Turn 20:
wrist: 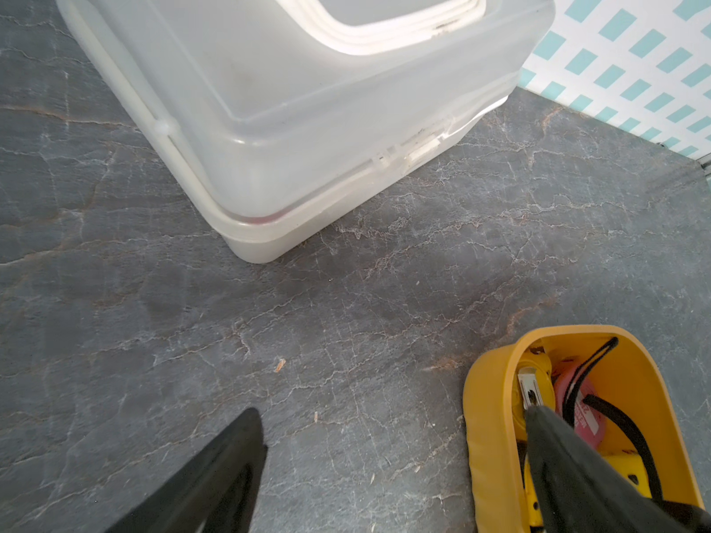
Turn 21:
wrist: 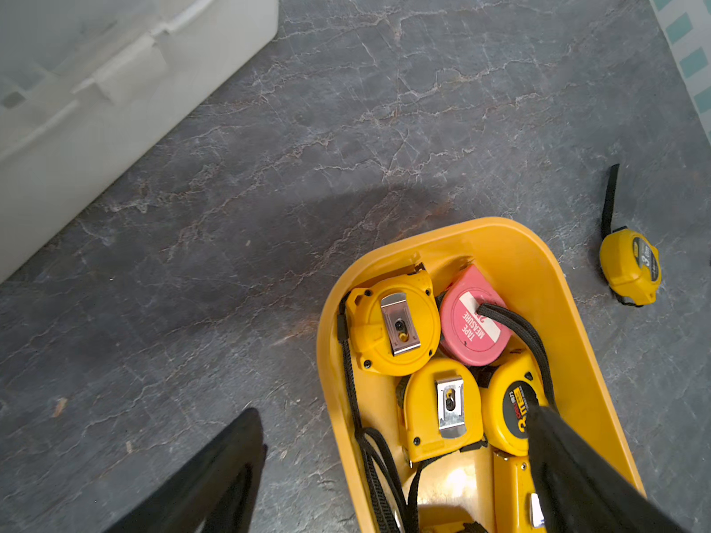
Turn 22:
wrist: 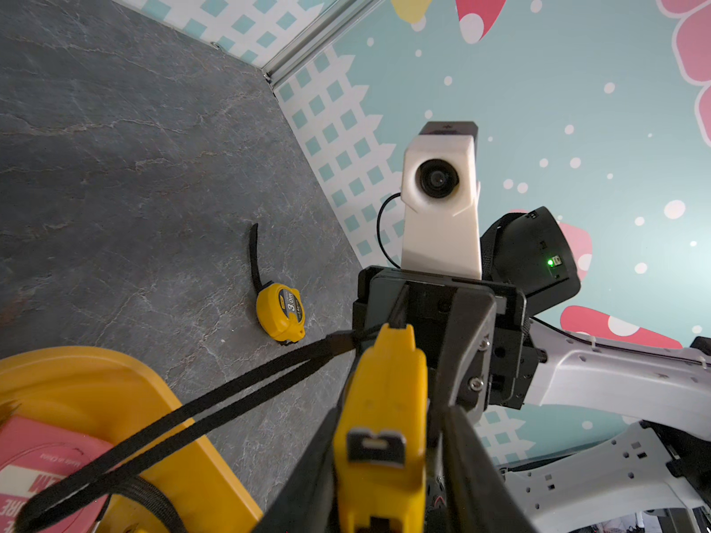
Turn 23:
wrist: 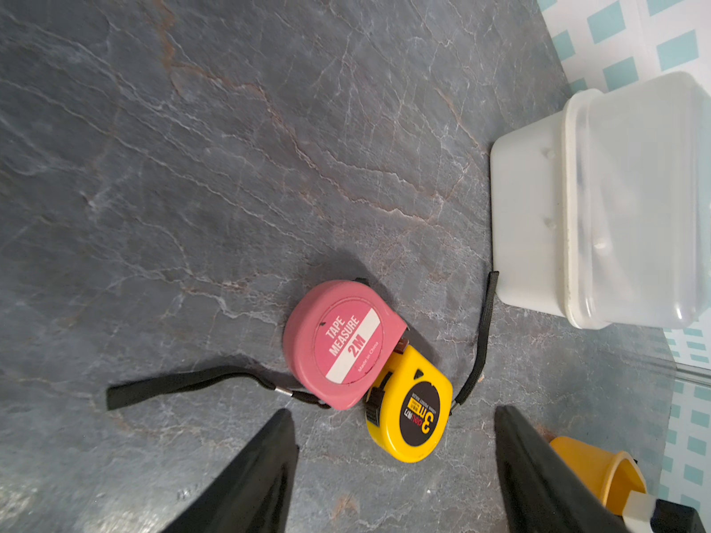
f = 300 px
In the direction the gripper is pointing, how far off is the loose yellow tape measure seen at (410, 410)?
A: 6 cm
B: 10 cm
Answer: A
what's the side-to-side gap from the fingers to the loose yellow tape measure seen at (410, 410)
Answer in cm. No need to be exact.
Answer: 1 cm to the right
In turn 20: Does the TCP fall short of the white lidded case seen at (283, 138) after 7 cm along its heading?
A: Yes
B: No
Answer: B
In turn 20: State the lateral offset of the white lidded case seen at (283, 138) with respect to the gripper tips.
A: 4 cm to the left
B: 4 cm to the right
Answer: A
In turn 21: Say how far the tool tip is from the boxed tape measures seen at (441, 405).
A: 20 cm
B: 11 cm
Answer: B
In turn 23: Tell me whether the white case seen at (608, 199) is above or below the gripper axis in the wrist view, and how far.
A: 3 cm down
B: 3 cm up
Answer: B
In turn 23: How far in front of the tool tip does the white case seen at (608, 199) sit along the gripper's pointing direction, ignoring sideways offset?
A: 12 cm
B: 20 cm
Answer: A
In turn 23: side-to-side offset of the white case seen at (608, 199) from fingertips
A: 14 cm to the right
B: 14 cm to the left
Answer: A
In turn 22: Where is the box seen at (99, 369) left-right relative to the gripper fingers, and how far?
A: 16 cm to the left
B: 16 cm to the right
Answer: A
